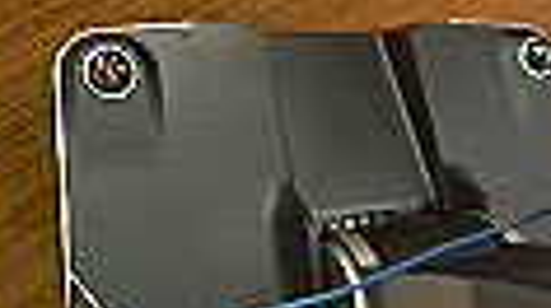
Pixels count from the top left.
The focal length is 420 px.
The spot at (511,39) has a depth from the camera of 0.592 m.
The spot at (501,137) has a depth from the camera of 0.553 m.
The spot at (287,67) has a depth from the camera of 0.515 m.
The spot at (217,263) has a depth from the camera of 0.396 m.
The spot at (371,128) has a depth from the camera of 0.528 m.
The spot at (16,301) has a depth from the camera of 0.599 m.
